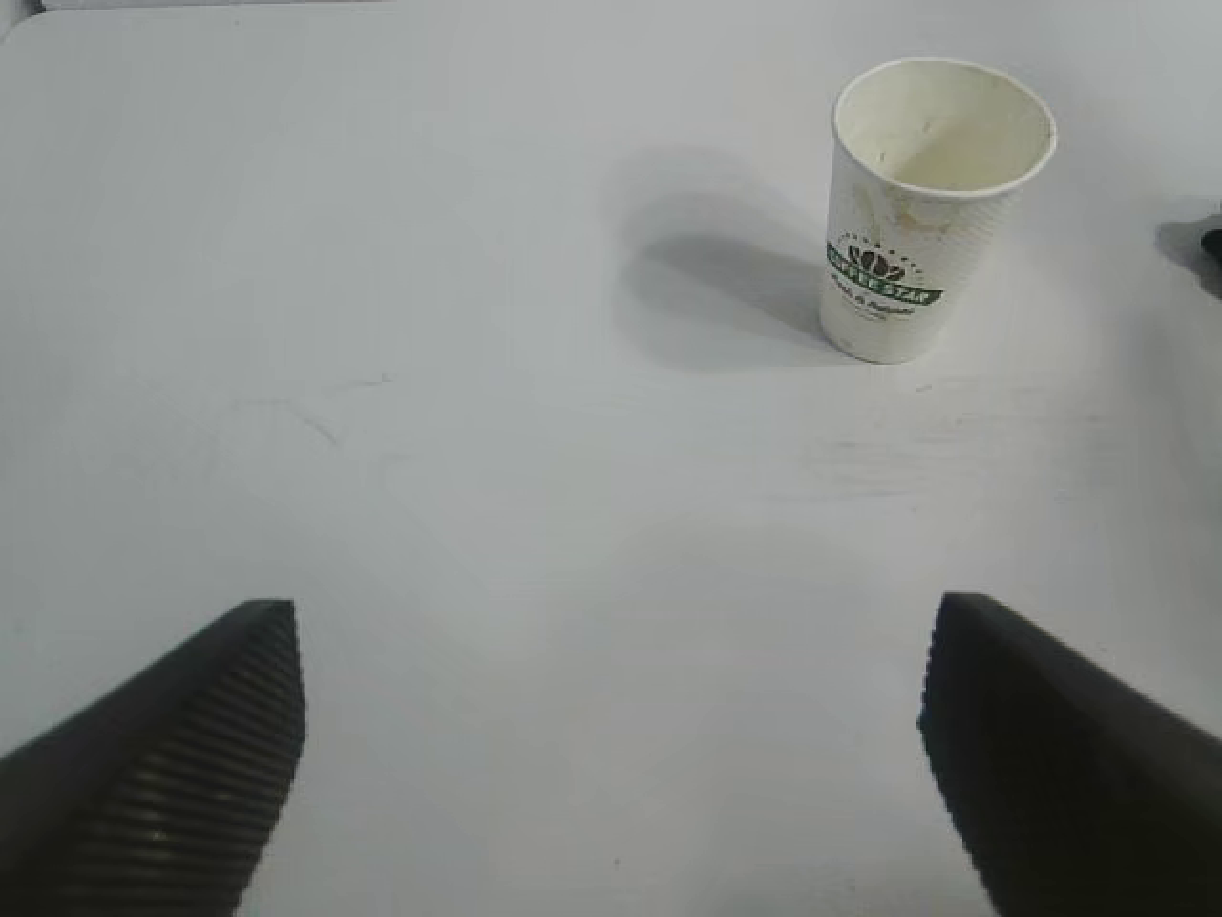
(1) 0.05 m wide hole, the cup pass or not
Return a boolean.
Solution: False
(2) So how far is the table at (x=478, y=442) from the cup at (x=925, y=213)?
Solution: About 0.211 m.
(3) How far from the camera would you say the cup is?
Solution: About 0.376 m.
